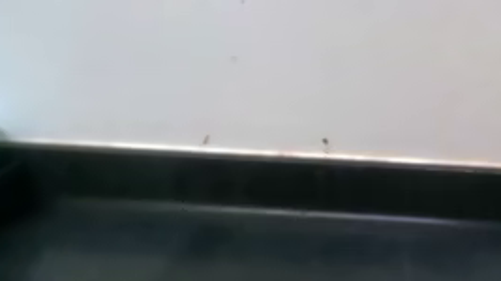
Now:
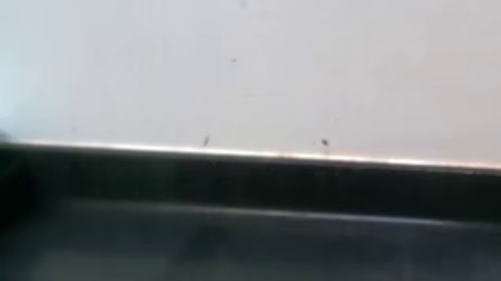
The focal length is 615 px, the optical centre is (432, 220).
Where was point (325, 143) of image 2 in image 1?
[326, 142]
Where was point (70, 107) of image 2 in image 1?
[69, 106]
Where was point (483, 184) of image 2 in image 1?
[483, 183]
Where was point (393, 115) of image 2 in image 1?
[393, 113]
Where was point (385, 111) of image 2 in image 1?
[385, 110]
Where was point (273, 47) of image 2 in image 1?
[272, 46]
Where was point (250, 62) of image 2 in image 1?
[250, 61]
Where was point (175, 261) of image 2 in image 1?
[175, 260]
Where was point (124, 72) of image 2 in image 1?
[124, 70]
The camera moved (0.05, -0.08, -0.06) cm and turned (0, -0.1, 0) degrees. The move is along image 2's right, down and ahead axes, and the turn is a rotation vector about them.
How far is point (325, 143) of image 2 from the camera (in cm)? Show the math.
Match in image 1: (326, 142)
Lens distortion: small
Without the rotation = (326, 142) rotated by (0, 0.1, 0) degrees = (327, 142)
Parallax in x = 327 - 325 = 2 px, too small to triangulate
Estimated depth ≈ 48.6 cm
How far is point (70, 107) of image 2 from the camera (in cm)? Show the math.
Match in image 1: (69, 106)
Lens distortion: small
Without the rotation = (69, 106) rotated by (0, 0.1, 0) degrees = (70, 106)
Parallax in y = 106 - 107 = -1 px, too small to triangulate
Estimated depth ≈ 48.4 cm
